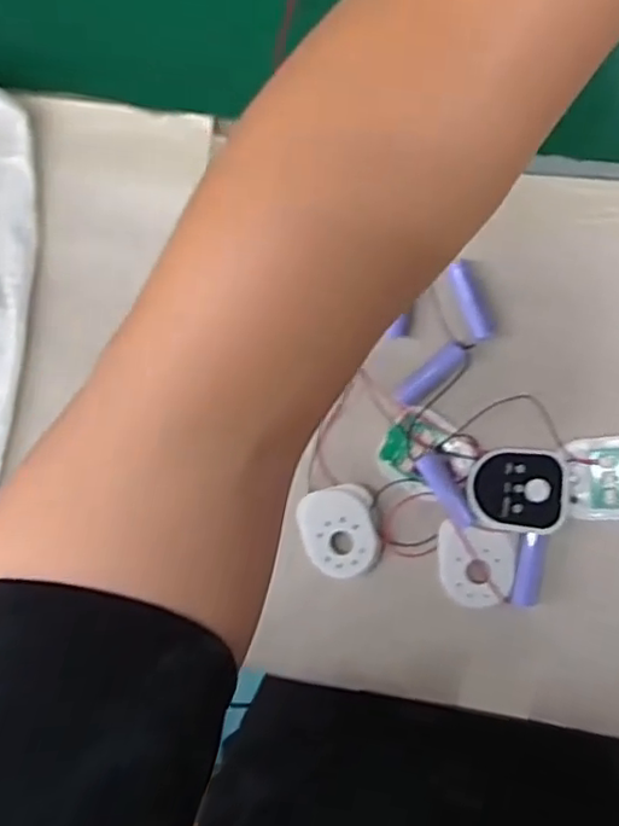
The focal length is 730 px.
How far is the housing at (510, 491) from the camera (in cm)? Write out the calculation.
Endpoints: (465, 491), (567, 491)
Actual span ≈ 6.0 cm
Span in pixels = 567 − 465 = 102 px
Distance from the camera = focal length × actual span ÷ span in pixels = 730 × 6.0 ÷ 102 = 42.9 cm
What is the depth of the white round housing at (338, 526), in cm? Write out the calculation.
Endpoints: (339, 484), (339, 579)
Actual span ≈ 5.9 cm
Span in pixels = 579 − 484 = 95 px
Distance from the camera = focal length × actual span ÷ span in pixels = 730 × 5.9 ÷ 95 = 45.3 cm
